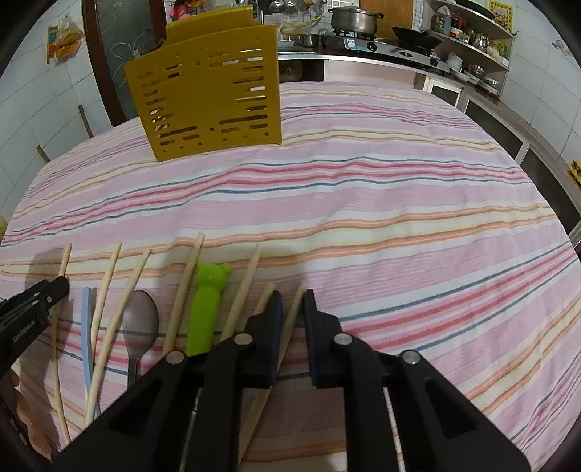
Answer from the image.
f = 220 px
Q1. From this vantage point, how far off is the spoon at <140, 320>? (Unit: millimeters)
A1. 109mm

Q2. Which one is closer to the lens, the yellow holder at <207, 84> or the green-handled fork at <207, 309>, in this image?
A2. the green-handled fork

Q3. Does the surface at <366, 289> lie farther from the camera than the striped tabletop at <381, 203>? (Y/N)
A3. N

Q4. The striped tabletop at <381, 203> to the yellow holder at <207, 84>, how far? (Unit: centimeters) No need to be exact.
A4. 19cm

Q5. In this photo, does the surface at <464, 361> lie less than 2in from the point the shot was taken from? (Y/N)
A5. N

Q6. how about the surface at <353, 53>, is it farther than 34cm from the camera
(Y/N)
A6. Y

